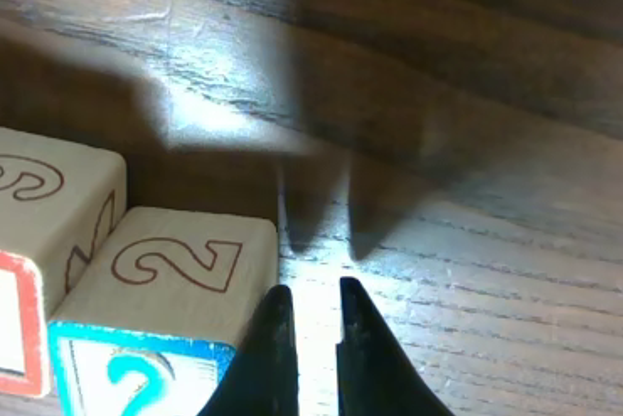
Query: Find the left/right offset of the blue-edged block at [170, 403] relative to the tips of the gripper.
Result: Roughly 1.9 centimeters to the left for the blue-edged block at [170, 403].
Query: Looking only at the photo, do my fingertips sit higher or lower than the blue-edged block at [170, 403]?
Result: In the photo, the fingertips appear higher than the blue-edged block at [170, 403].
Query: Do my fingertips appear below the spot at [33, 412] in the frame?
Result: No.
